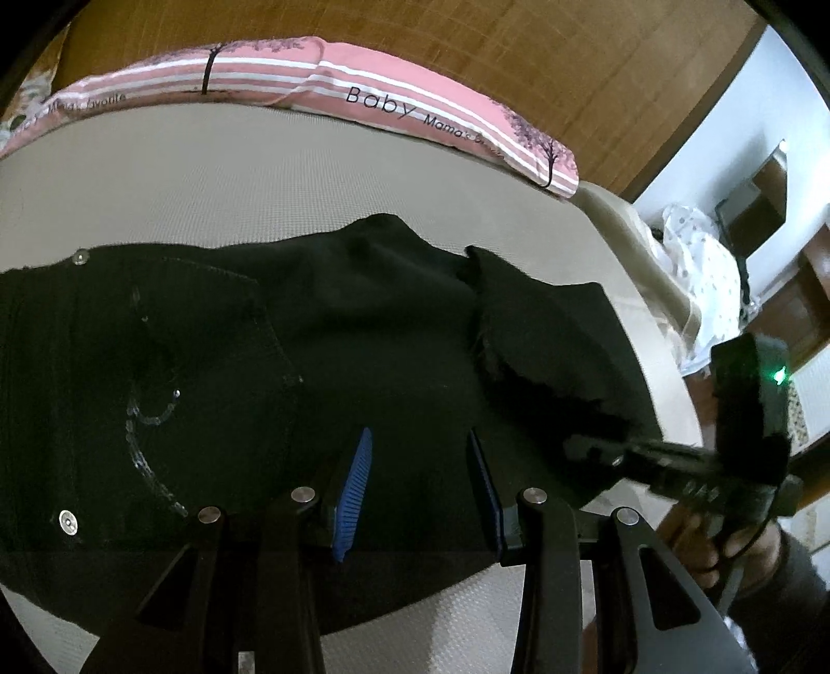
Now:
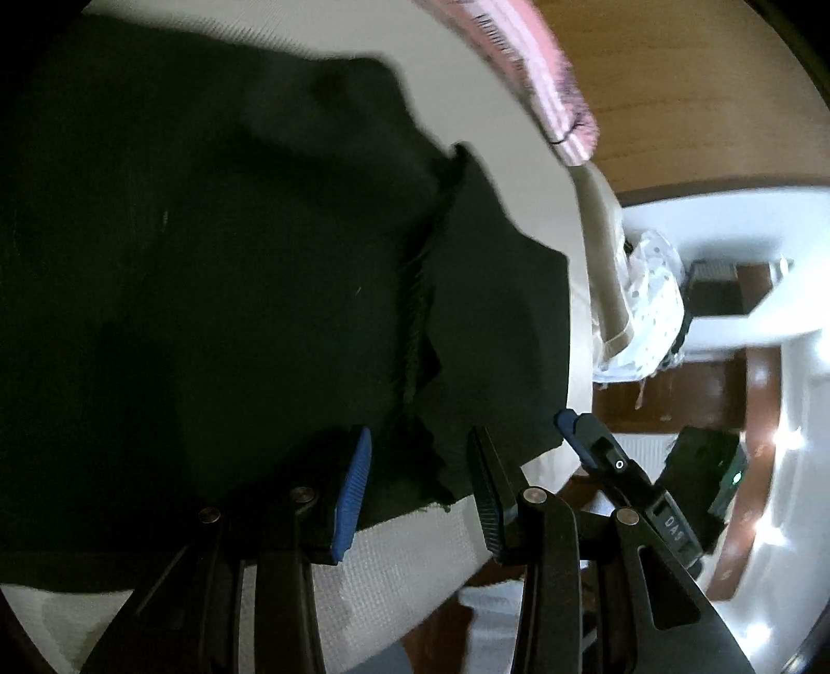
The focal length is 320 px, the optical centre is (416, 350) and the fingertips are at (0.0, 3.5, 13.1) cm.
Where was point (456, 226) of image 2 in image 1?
[495, 306]
